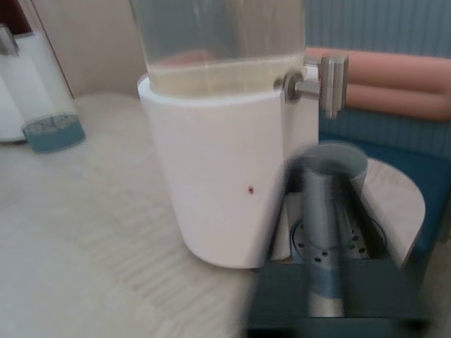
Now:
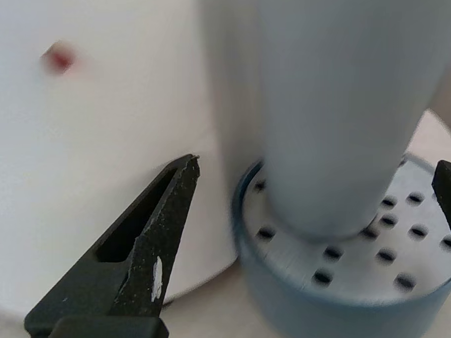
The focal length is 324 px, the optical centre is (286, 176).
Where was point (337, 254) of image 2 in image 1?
[328, 258]
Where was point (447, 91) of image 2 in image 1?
out of view
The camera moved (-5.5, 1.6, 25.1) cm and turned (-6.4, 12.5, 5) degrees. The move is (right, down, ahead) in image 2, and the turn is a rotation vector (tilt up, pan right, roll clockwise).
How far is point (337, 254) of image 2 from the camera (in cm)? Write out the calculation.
Match in image 1: (328, 258)
Lens distortion: small
Without the rotation = (328, 258) rotated by (6.4, -12.5, -5) degrees = (262, 219)
Disparity in x = 262 - 337 = -75 px
Pixels from centre = 262 - 286 = -24 px
Depth = (focal length × move right - pixels from centre × move ahead) / disparity = (324 × (-5.5) - (-24) × 25.1) / (-75) = (-1782 - (-602.4)) / (-75) = -1179.6 / (-75) = 15.7 cm
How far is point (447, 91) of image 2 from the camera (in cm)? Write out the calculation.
Match in image 1: out of view, so can't triangulate
Depth by eye ≈ 108.1 cm
